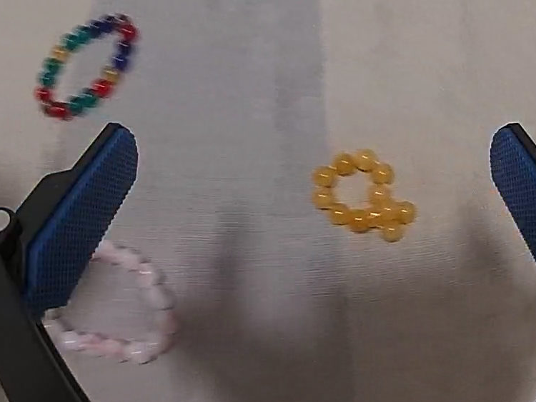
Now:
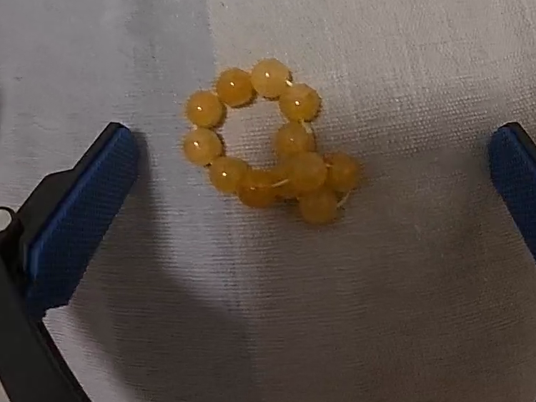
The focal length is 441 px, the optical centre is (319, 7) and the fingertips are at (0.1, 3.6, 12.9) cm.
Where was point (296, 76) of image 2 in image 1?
[381, 158]
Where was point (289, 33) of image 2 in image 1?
[376, 132]
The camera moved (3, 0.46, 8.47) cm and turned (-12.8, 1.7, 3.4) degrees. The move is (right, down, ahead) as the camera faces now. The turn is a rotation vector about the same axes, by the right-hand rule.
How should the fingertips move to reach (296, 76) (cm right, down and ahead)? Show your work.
In image 1: (381, 158)
Lens distortion: small
With the camera's turn undone = (381, 158) rotated by (12.8, -1.7, -3.4) degrees = (371, 51)
Disparity in x = 371 - 296 = 75 px
Pixels from centre = 371 - 319 = 52 px
Depth = (focal length * move right - pixels from centre * move ahead) / disparity = (441 * 3 - 52 * 8.47) / 75 = (1323 - 440.44) / 75 = 882.56 / 75 = 11.8 cm
Right of the camera = (x - centre x) * depth / focal length = (296 - 319) * 11.8 / 441 = -0.6 cm
Down from the camera = (y - centre y) * depth / focal length = (76 - 7) * 11.8 / 441 = 1.8 cm
From the fingertips = (right, down, depth) - fingertips = (-0.6, 1.8, 11.8) - (0.1, 3.6, 12.9) = (-0.7, -1.8, -1.1) cm
Between the fingers? no
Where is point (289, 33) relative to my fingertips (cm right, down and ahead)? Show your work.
In image 1: (376, 132)
Lens distortion: small
With the camera's turn undone = (376, 132) rotated by (12.8, -1.7, -3.4) degrees = (365, 27)
Disparity in x = 365 - 289 = 76 px
Pixels from centre = 365 - 319 = 46 px
Depth = (focal length * move right - pixels from centre * move ahead) / disparity = (441 * 3 - 46 * 8.47) / 76 = (1323 - 389.62) / 76 = 933.38 / 76 = 12.3 cm
Right of the camera = (x - centre x) * depth / focal length = (289 - 319) * 12.3 / 441 = -0.8 cm
Down from the camera = (y - centre y) * depth / focal length = (33 - 7) * 12.3 / 441 = 0.7 cm
From the fingertips = (right, down, depth) - fingertips = (-0.8, 0.7, 12.3) - (0.1, 3.6, 12.9) = (-0.9, -2.9, -0.6) cm
Between the fingers? no
